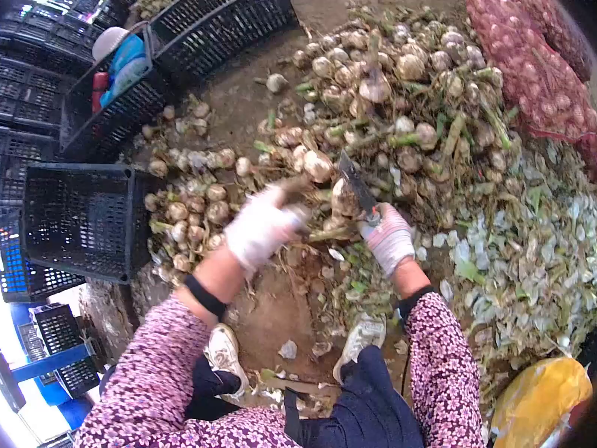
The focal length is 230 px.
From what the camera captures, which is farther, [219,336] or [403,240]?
[219,336]

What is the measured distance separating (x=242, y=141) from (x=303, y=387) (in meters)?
0.724

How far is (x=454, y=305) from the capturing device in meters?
0.453

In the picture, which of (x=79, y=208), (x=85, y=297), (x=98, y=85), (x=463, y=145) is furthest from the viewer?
(x=85, y=297)

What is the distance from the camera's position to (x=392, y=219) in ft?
1.250

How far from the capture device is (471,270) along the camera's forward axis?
463 millimetres

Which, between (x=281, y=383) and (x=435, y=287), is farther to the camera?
(x=281, y=383)

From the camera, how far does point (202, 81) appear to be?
1.975 ft

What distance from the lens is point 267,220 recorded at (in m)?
0.303

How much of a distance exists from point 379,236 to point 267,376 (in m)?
0.536

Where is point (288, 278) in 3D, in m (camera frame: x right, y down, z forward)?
(-0.024, 0.138, 0.569)

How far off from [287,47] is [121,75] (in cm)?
53.1

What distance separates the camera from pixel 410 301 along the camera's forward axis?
34.2 centimetres

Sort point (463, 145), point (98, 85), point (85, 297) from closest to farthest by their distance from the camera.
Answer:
point (463, 145)
point (98, 85)
point (85, 297)

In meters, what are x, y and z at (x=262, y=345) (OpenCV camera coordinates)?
(-0.101, 0.352, 0.594)

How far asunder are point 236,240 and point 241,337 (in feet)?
1.502

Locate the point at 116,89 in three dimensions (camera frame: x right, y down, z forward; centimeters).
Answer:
(-54.2, -40.3, 43.6)

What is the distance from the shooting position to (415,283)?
0.337 m

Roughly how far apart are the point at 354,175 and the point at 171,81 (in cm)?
62.8

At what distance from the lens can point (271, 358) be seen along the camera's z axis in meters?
0.589

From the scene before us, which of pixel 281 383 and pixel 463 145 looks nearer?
pixel 463 145

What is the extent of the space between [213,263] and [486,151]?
0.635 meters

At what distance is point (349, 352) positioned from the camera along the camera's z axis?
47.9cm
